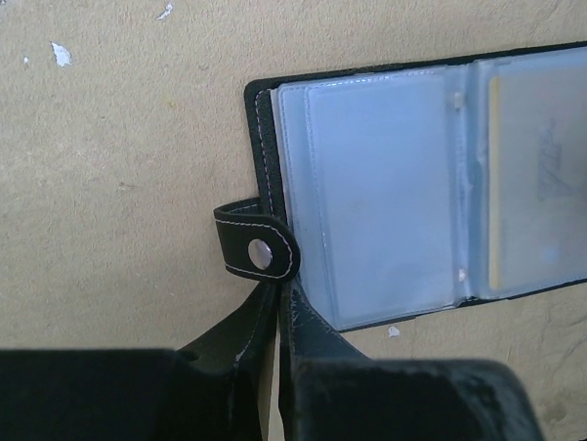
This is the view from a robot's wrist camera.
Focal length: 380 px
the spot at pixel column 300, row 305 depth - 0.108 m
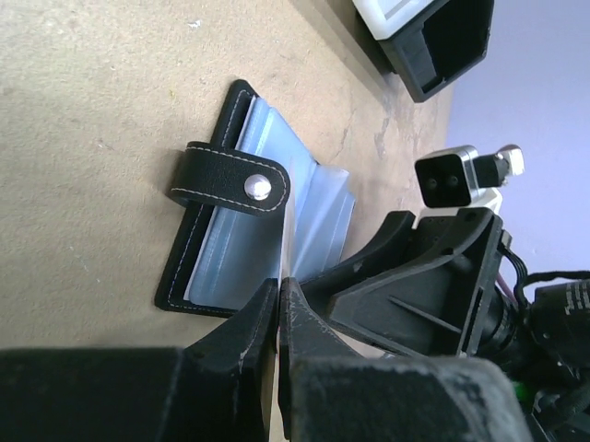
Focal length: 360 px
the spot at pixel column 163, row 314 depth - 0.144 m
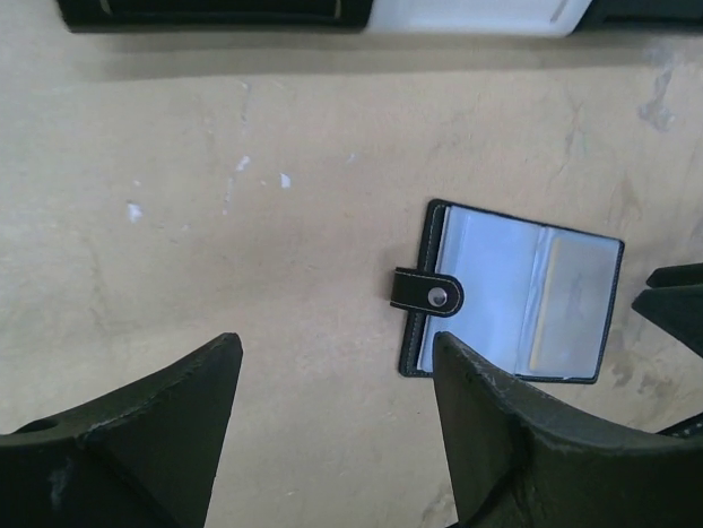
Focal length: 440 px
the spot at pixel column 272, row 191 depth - 0.220 m
